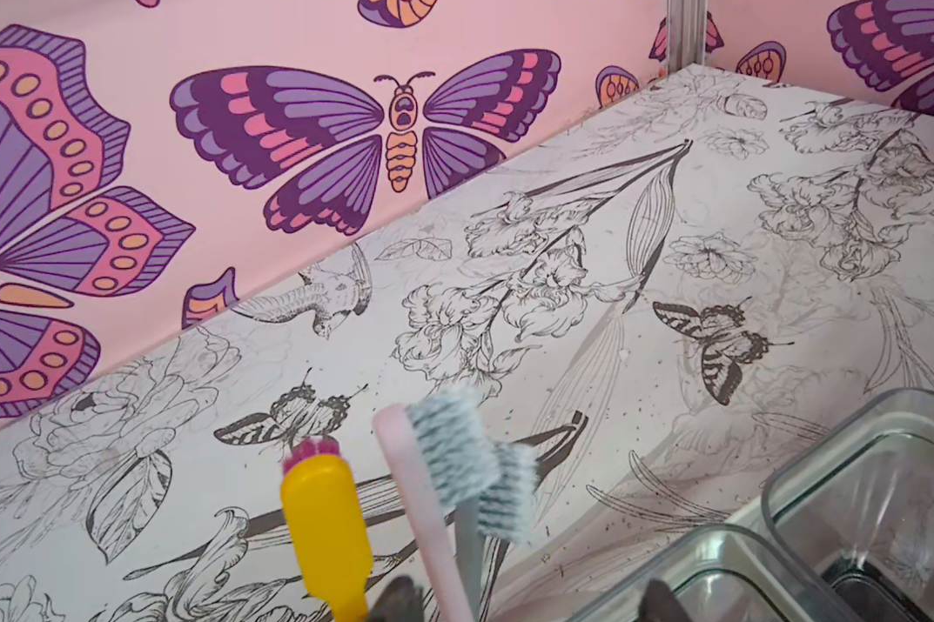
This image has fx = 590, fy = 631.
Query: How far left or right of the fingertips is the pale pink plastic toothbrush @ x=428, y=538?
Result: It's 18 mm to the left.
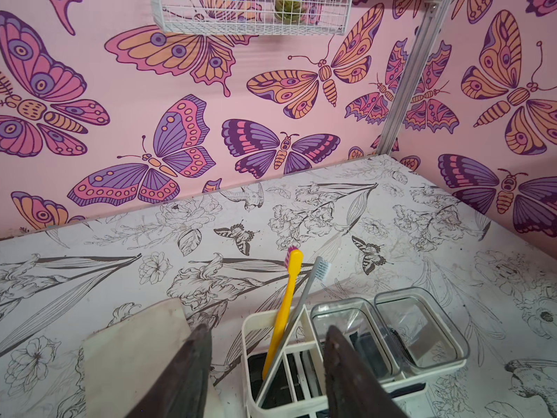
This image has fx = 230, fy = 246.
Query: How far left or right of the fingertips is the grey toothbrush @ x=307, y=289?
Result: It's 41 mm to the right.
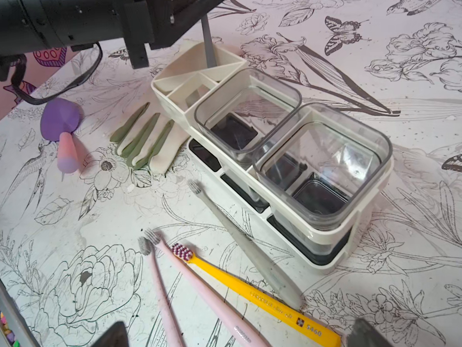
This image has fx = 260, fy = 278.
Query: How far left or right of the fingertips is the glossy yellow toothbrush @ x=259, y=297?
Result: It's 19 mm to the right.
